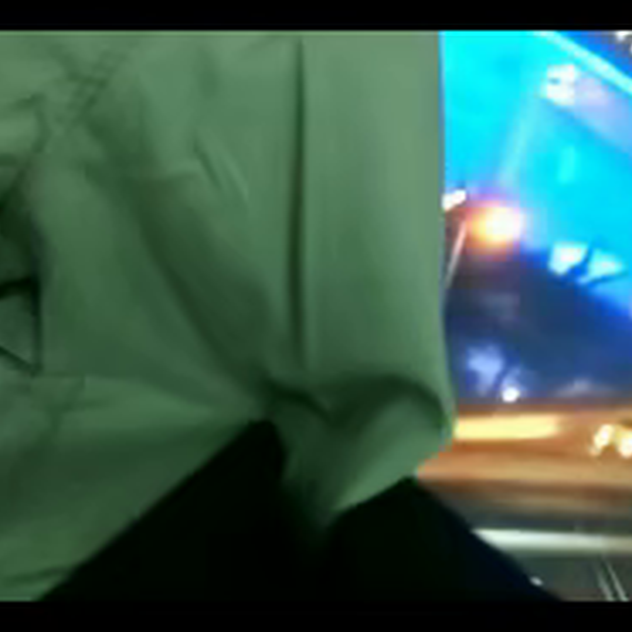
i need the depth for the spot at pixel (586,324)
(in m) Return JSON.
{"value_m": 0.207}
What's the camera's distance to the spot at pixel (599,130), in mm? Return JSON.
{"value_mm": 194}
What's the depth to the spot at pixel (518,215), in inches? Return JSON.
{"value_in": 7.9}
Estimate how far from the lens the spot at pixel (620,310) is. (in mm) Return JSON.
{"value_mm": 206}
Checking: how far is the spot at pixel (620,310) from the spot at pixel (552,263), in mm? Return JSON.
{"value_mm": 21}
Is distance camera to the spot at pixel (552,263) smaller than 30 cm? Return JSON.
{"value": true}
